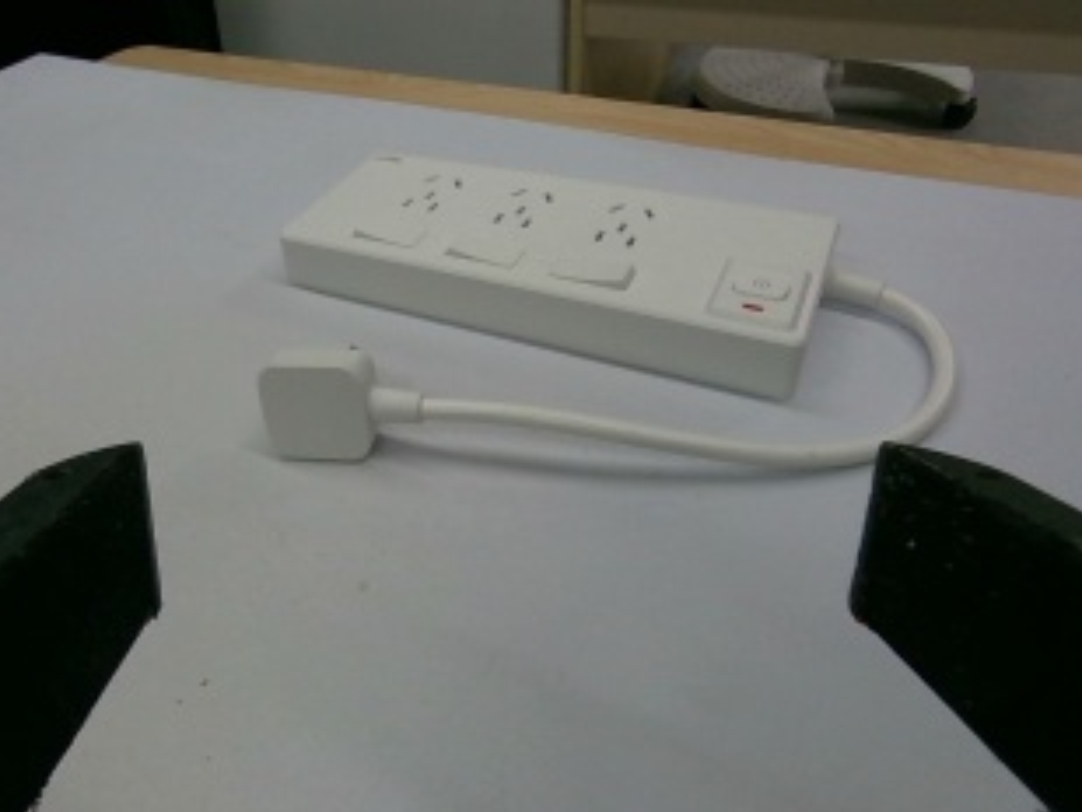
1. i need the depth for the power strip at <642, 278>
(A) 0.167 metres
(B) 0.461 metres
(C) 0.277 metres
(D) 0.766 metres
C
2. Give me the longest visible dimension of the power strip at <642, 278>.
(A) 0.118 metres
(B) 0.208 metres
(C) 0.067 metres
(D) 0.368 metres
B
